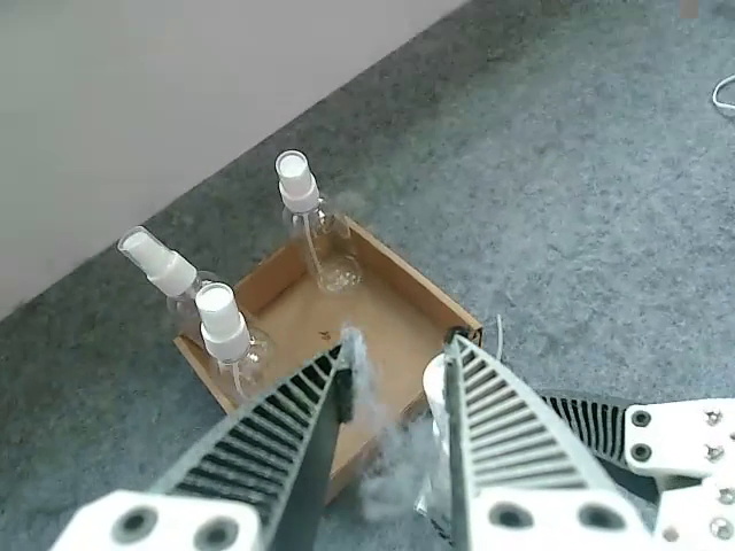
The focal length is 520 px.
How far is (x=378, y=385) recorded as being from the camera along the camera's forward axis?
0.360 m

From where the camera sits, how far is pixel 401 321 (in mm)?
382

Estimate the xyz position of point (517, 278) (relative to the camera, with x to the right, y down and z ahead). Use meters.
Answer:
(0.111, 0.002, 0.385)

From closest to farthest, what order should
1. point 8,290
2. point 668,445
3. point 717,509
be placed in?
1. point 717,509
2. point 668,445
3. point 8,290

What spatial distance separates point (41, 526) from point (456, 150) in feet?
1.403

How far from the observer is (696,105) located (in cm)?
44.2

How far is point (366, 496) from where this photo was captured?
325 millimetres

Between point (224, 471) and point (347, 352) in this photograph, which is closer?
point (224, 471)

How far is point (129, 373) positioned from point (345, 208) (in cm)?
21.8

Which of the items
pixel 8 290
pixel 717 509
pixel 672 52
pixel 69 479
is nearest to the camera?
pixel 717 509

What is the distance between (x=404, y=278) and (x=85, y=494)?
0.266 metres

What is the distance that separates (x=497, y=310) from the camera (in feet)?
1.228

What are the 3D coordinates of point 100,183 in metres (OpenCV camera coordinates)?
(-0.225, -0.078, 0.439)

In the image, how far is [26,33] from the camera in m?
0.340

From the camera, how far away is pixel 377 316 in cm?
38.8

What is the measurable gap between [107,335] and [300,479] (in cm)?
38.8

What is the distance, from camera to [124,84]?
40.3 cm

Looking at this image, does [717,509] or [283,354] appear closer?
[717,509]

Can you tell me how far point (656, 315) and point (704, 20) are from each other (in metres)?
0.336

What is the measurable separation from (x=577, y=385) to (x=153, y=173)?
1.268ft

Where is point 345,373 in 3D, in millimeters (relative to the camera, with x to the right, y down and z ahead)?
(-5, 23, 122)

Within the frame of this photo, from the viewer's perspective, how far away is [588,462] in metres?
0.087

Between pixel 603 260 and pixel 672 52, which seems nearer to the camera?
pixel 603 260
